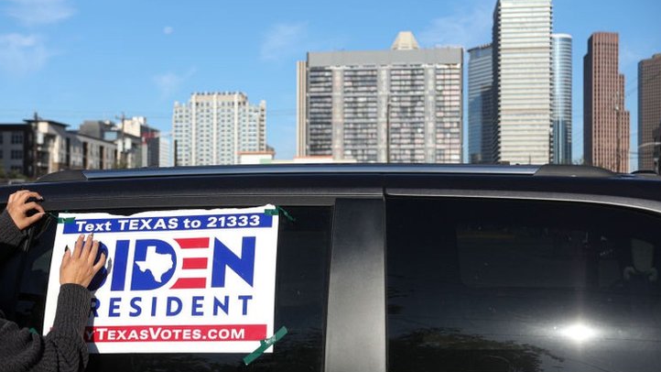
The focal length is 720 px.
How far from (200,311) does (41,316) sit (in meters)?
0.50

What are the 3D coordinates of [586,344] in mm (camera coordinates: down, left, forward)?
(401, -647, 1868)

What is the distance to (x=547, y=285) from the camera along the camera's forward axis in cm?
195

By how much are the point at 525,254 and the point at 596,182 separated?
0.31 meters

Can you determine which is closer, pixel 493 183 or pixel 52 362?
pixel 52 362

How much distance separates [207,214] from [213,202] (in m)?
0.04

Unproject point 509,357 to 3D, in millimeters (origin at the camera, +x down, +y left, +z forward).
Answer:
(440, -458, 1877)

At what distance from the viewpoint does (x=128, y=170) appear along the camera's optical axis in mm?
2502

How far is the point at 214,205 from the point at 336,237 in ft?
1.24

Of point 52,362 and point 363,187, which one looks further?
point 363,187

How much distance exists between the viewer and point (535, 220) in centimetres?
204

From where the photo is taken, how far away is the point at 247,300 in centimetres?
196

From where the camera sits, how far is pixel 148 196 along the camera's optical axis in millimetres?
2138

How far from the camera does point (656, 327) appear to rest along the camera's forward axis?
1.87m

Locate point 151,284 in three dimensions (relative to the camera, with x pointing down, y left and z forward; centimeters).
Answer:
(28, 50, 201)

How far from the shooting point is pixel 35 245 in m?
2.16

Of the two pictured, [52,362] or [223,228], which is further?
[223,228]

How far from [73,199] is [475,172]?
1.22 meters

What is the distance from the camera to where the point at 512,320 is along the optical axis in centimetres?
190

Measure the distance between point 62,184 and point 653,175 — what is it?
1.84 meters

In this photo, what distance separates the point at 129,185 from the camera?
2.19 m
